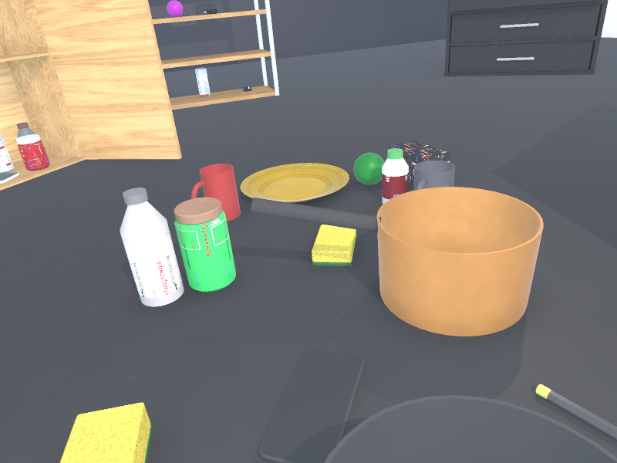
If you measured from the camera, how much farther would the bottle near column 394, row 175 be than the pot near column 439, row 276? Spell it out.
thirty-five centimetres

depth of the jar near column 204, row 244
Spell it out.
sixty-two centimetres

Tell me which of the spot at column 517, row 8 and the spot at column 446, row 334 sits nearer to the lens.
the spot at column 446, row 334

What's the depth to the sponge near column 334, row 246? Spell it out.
seventy centimetres

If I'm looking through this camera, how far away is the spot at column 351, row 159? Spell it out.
one hundred eighteen centimetres

